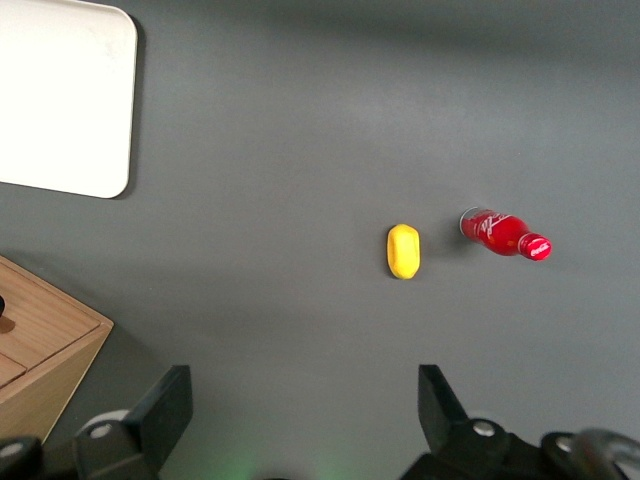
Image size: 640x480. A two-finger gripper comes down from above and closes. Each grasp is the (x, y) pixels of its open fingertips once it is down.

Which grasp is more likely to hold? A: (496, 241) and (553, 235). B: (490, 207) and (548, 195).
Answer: A

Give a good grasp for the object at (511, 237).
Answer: [[511, 261], [528, 221]]

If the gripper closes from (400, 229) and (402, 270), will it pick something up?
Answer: No

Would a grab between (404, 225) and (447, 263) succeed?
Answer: No

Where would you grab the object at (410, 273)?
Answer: [[380, 250], [422, 249]]

